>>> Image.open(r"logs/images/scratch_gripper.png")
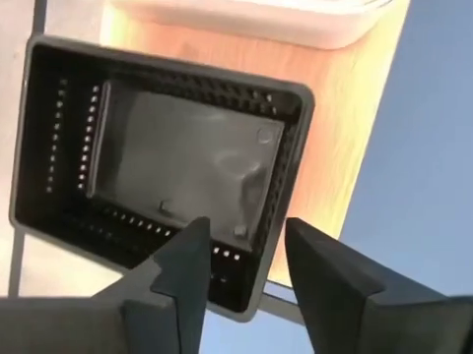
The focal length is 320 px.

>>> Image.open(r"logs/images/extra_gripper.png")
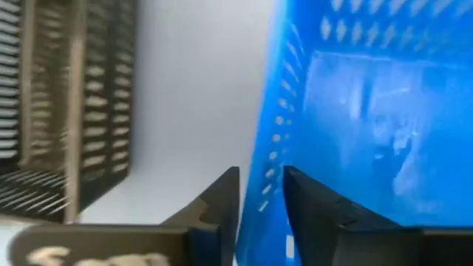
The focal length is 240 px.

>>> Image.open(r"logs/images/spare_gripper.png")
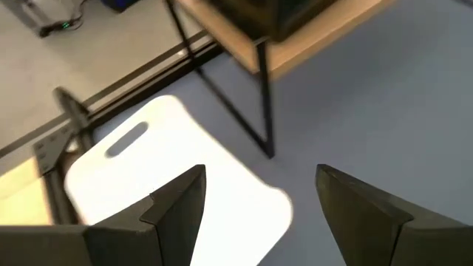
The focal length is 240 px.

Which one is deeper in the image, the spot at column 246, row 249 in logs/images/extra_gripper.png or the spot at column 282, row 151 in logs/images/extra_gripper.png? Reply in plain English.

The spot at column 282, row 151 in logs/images/extra_gripper.png.

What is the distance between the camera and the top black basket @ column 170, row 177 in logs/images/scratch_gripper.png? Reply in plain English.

Its depth is about 21.5 cm.

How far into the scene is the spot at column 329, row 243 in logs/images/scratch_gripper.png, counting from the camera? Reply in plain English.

Around 8.5 cm.

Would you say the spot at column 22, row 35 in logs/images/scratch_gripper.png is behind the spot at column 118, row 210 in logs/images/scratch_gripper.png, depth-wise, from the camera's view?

Yep

